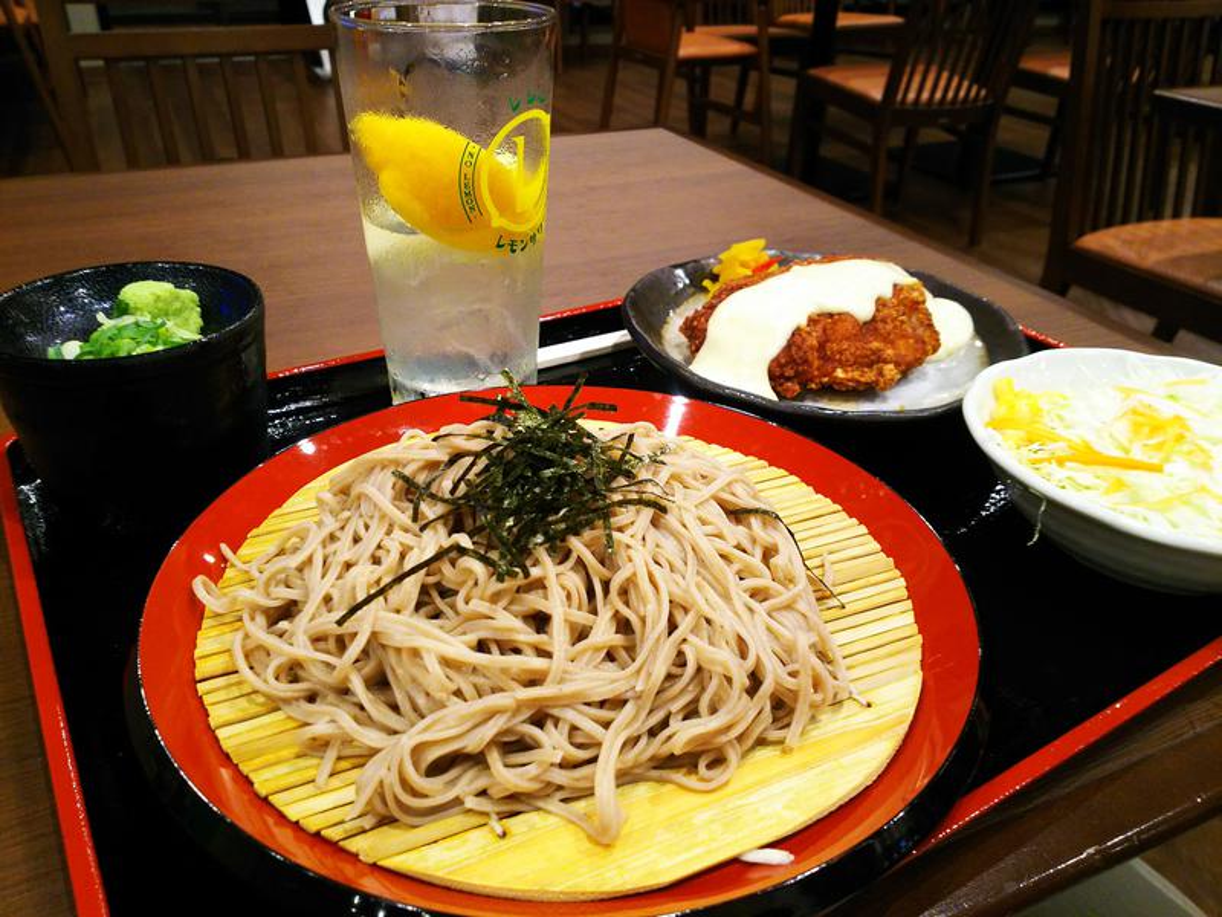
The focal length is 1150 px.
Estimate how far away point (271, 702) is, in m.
0.311
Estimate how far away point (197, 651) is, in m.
0.320
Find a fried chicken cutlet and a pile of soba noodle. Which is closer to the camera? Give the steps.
Fried chicken cutlet: pixel (839, 341), depth: about 47.9 cm
Pile of soba noodle: pixel (535, 642), depth: about 32.6 cm
Depths: 32.6 < 47.9
Closer to the camera: pile of soba noodle
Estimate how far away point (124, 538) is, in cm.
37.8
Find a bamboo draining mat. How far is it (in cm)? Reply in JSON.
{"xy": [648, 807], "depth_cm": 29.4}
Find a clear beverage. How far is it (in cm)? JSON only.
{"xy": [451, 311], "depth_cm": 43.1}
